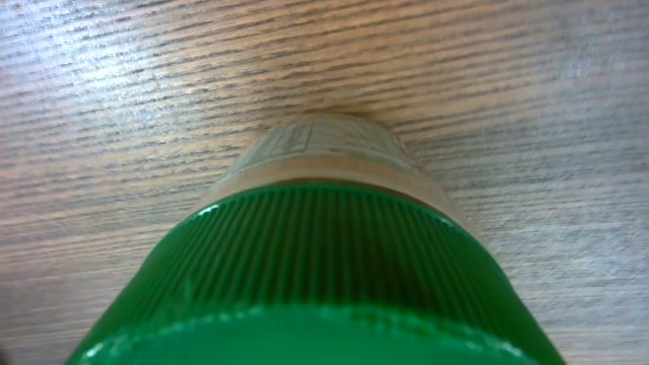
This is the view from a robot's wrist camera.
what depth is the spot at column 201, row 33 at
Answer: 97 millimetres
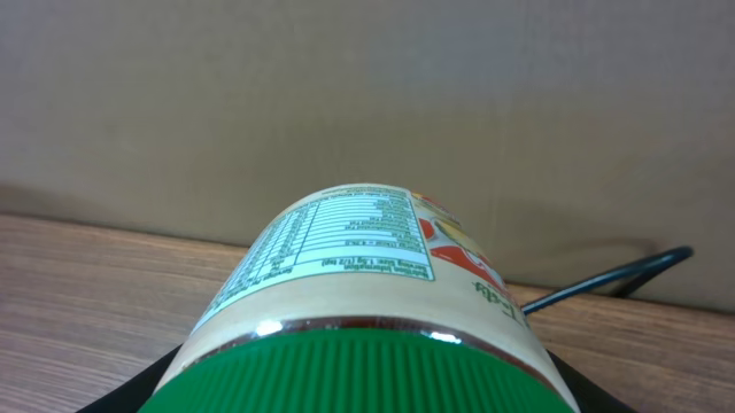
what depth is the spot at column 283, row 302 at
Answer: 67 millimetres
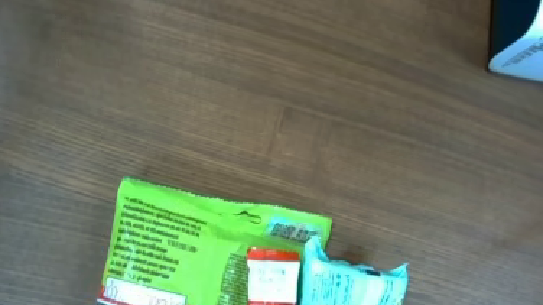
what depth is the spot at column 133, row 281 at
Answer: 265 millimetres
